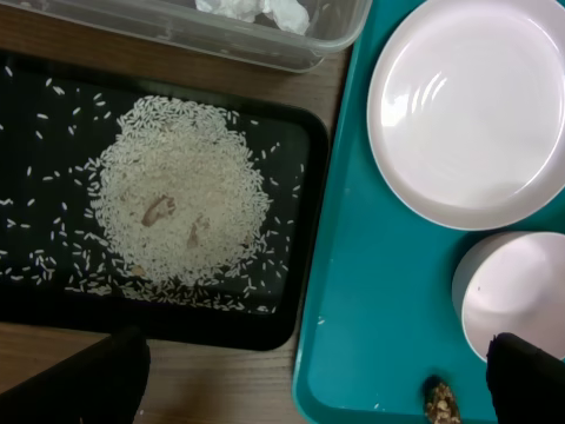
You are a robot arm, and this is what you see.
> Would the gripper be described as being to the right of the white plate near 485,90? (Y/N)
N
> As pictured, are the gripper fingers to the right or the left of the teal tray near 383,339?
left
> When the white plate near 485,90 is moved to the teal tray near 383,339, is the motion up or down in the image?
down
